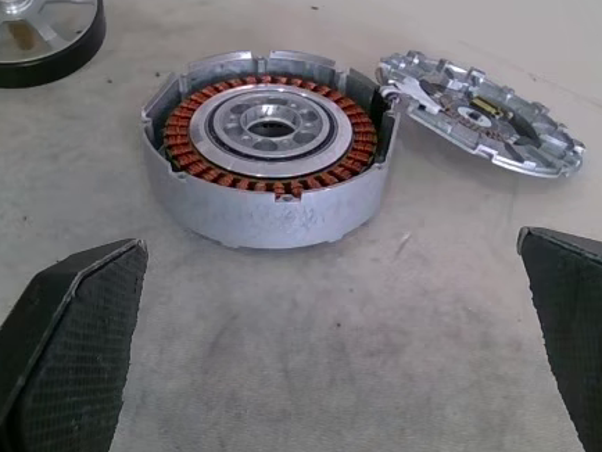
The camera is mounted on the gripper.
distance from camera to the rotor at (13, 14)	24.8 cm
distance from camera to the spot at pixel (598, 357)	7.7 cm
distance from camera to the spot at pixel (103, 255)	8.6 cm
